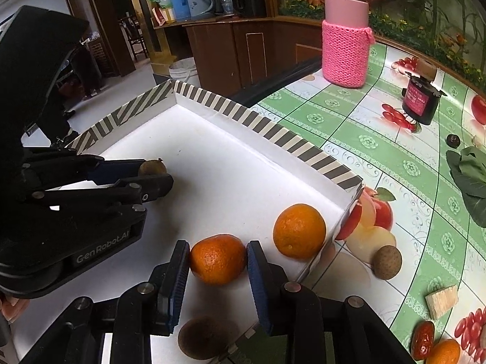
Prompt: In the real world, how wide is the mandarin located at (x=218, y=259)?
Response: 2.9 cm.

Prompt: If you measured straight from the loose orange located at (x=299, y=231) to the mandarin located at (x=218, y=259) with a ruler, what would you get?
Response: 4.8 cm.

